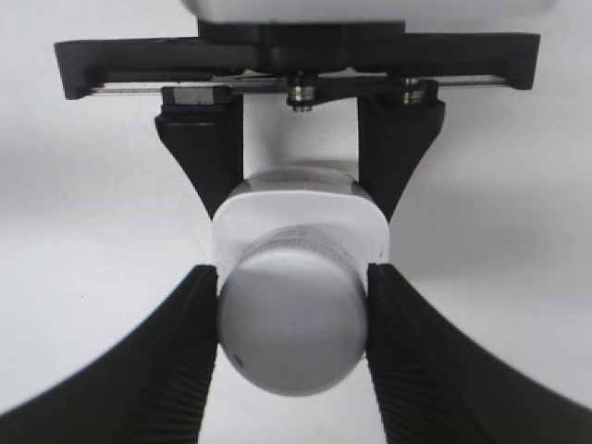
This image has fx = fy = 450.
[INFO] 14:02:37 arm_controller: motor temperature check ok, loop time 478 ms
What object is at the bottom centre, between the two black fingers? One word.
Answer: Bottle
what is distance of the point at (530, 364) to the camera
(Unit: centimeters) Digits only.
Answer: 24.2
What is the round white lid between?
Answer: Two black gripper fingers
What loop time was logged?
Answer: 478 ms
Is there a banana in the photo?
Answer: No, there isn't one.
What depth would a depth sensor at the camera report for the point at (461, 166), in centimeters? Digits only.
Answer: 23.3
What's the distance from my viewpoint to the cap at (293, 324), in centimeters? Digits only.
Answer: 11.4
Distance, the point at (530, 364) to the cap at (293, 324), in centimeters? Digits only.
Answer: 18.6
